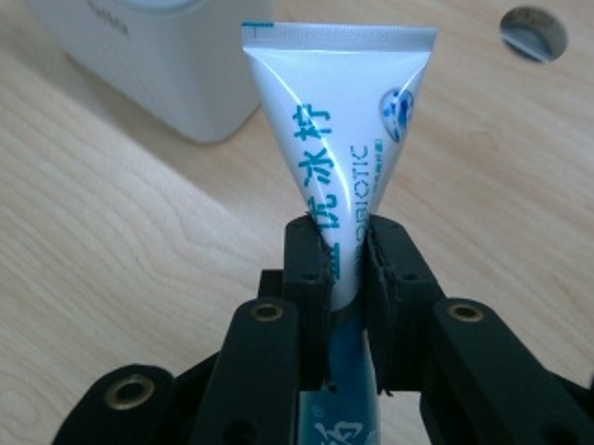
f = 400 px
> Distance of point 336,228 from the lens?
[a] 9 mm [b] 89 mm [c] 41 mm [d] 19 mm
[b] 89 mm
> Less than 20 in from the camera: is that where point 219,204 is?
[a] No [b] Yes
[b] Yes
